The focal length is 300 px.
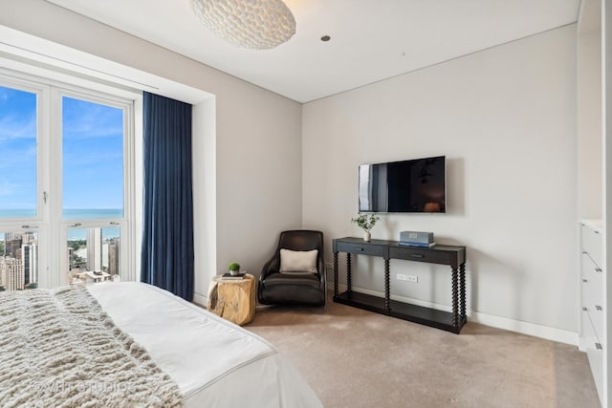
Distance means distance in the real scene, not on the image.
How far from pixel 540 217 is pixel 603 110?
61.3 inches

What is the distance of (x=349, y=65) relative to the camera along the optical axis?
3.24m

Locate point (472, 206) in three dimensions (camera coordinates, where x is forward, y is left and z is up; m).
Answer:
(3.01, -1.70, -0.03)

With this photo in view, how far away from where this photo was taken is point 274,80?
3.61 m

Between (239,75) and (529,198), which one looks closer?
(529,198)

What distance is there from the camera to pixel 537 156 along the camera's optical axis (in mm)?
2664

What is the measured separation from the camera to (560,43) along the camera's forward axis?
8.38ft

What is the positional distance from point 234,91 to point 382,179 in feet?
6.69

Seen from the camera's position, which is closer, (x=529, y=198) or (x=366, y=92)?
(x=529, y=198)

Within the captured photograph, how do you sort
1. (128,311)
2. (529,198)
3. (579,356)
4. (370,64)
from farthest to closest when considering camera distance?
(370,64)
(529,198)
(579,356)
(128,311)

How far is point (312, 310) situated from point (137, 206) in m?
2.38

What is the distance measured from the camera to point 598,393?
1.81 metres

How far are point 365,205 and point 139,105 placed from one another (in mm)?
2927

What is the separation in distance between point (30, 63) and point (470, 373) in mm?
4350

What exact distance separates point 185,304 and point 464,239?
2.73 metres

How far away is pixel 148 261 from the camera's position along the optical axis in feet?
10.8

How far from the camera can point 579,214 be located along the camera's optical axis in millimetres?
2352

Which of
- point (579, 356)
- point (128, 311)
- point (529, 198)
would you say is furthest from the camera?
point (529, 198)

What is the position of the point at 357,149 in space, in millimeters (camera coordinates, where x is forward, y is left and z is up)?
(3877, -670, 713)

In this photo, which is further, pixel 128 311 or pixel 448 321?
pixel 448 321

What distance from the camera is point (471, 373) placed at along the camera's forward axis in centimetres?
210

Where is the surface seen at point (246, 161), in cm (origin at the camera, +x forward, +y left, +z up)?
(367, 74, 53)

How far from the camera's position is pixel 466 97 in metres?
3.04
